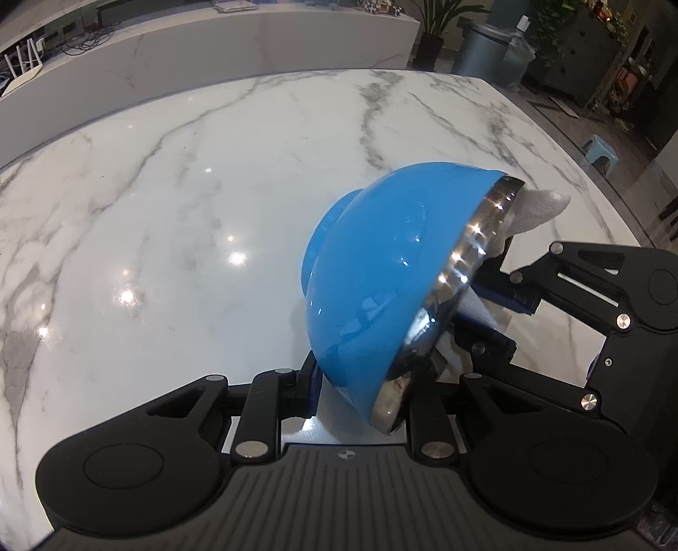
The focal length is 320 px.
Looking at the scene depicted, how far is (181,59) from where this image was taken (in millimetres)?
873

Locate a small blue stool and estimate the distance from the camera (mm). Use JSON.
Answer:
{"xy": [599, 151], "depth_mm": 1358}

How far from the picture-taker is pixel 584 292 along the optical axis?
0.118 metres

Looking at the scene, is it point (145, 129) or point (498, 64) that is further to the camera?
point (498, 64)

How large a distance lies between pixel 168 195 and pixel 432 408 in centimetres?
24.7

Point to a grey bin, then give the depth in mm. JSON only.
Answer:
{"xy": [483, 46], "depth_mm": 1211}

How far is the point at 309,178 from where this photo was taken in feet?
0.850

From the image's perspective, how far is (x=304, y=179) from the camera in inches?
10.14

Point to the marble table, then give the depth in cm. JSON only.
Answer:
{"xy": [169, 211], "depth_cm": 21.7}

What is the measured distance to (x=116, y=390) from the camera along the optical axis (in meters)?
0.148

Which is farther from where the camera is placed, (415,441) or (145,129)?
(145,129)

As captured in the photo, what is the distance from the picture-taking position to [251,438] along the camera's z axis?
0.064 m

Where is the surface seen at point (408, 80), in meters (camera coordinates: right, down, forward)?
(0.099, -0.314, 0.415)

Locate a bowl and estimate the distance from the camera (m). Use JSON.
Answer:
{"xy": [381, 263], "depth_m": 0.090}

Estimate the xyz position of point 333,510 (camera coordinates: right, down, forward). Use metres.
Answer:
(-0.002, 0.040, 0.044)

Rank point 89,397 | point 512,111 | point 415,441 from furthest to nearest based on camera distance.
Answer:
point 512,111
point 89,397
point 415,441

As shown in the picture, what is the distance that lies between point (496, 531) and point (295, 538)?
3.3cm

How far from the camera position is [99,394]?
0.143 m

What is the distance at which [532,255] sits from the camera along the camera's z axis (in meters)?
0.268

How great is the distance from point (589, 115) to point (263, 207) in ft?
11.882

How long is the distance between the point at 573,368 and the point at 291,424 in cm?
23.5

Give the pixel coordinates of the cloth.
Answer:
(538,208)
